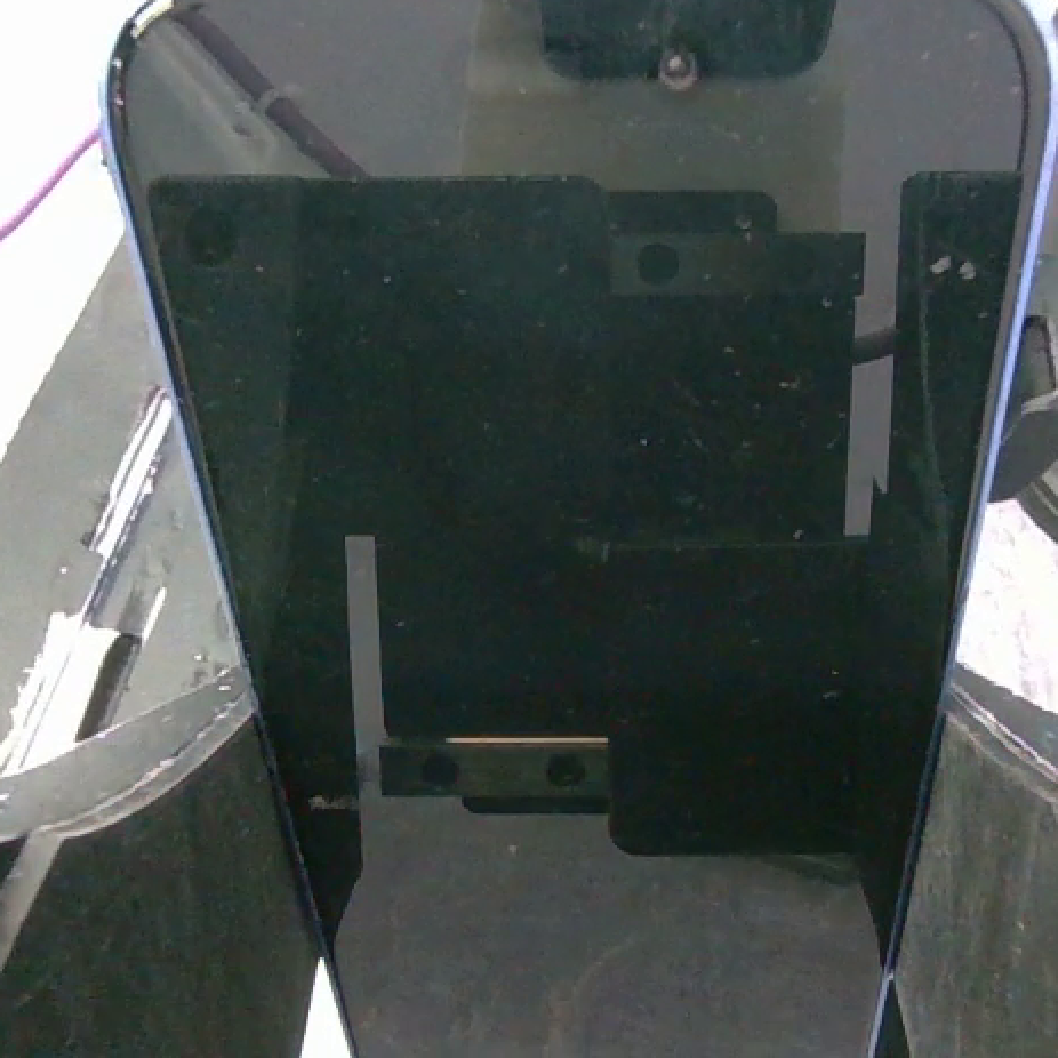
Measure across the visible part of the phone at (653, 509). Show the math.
Actual span: about 6.8 cm
Endpoints: (208, 512), (981, 507)
Apparent span = sqrt((981 - 208)^2 + (512 - 507)^2) = 773 px
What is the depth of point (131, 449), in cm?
36.0
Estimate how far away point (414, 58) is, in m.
0.07
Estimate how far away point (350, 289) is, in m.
0.08
